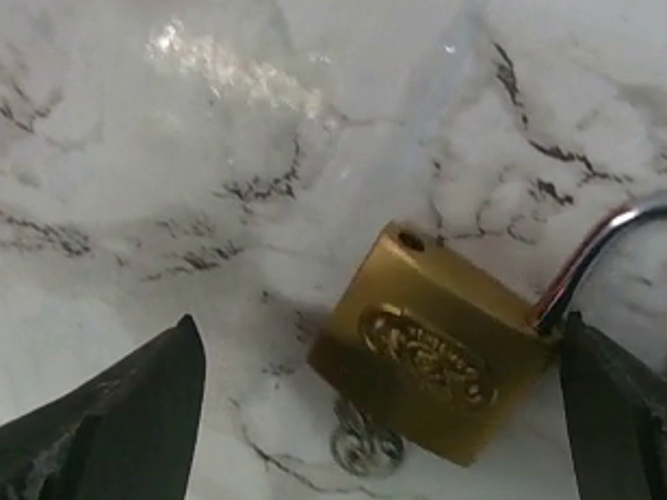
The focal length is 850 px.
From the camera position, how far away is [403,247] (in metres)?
0.15

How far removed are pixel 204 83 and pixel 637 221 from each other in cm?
8.2

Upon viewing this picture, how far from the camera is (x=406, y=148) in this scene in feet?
0.49

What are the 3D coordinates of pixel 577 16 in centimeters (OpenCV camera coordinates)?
(3.9, -3.7, 13.1)

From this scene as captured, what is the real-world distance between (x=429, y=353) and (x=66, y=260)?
84 mm

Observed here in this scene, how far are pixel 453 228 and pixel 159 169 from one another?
6.0 cm

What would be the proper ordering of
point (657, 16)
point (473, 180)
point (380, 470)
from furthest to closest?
1. point (380, 470)
2. point (473, 180)
3. point (657, 16)

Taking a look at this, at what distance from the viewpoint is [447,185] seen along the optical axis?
148 mm

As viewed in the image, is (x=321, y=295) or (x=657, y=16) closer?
(x=657, y=16)

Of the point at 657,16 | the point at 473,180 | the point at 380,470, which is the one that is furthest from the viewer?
the point at 380,470

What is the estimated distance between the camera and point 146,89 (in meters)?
0.17

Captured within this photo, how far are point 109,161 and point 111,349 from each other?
4.3 cm

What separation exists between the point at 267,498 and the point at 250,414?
0.02 metres

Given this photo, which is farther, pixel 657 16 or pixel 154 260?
pixel 154 260

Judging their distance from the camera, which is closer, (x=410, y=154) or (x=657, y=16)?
(x=657, y=16)

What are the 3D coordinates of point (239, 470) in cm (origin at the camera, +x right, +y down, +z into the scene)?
(-2.0, 4.8, 18.8)

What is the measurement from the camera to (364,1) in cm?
14.3

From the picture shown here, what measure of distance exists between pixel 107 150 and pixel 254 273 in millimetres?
38

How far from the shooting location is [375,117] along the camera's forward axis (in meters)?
0.15

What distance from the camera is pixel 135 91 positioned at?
0.546 ft

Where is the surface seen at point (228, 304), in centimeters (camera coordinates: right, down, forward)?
(-2.1, 1.1, 17.4)

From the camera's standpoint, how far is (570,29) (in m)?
0.13

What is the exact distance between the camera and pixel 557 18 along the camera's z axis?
13.2 cm
